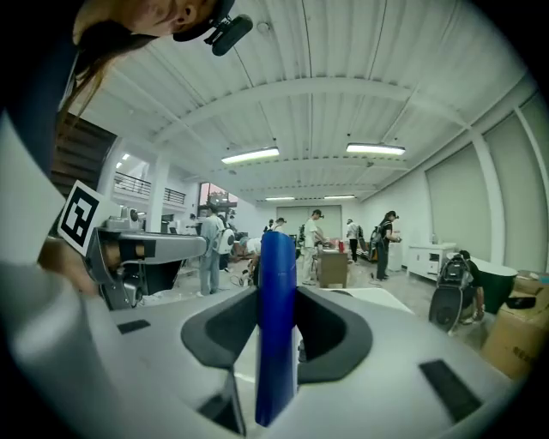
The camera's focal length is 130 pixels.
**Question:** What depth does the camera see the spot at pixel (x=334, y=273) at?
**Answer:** 2.100 m or so.

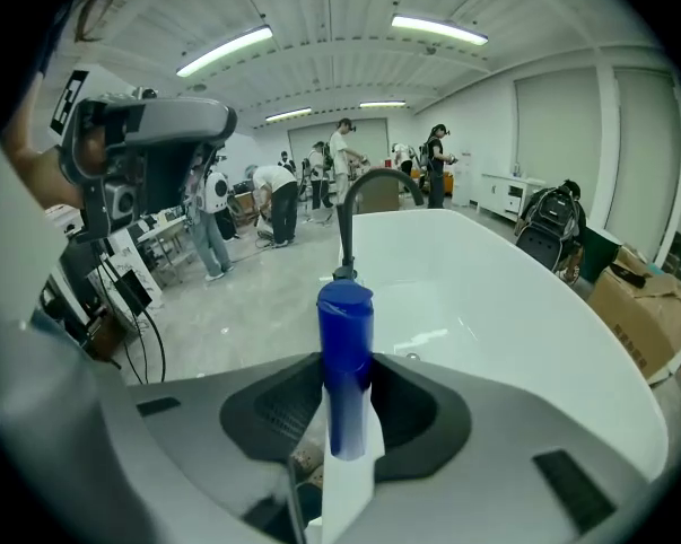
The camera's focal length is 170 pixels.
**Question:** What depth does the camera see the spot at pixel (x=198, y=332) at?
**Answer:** 1.165 m or so.

